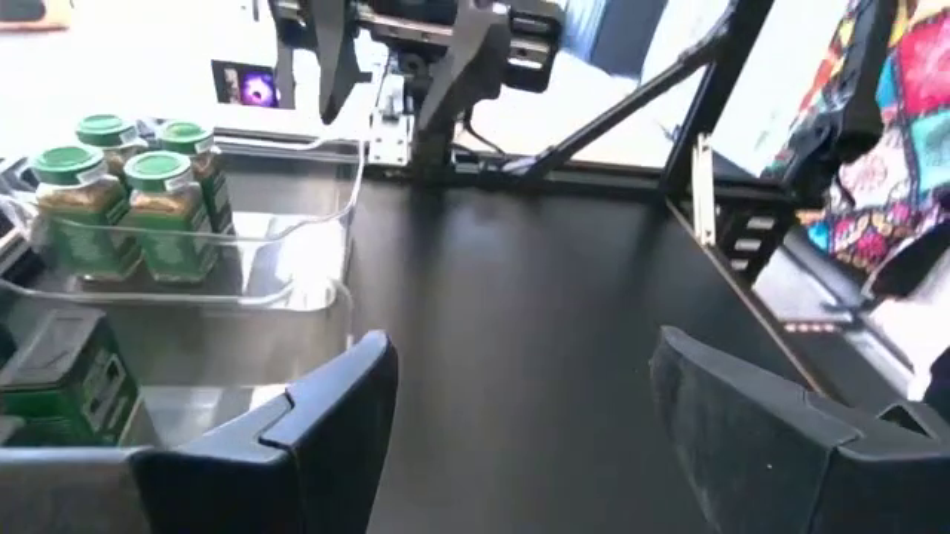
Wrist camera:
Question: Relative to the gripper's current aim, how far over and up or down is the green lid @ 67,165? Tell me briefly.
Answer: It needs 31.6 cm left and 1.0 cm up.

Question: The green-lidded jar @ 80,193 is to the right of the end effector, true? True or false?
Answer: False.

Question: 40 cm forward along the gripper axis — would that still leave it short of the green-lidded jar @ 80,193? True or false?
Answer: False.

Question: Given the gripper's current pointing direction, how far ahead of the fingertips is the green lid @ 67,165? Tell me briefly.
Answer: The green lid @ 67,165 is 25.9 cm ahead.

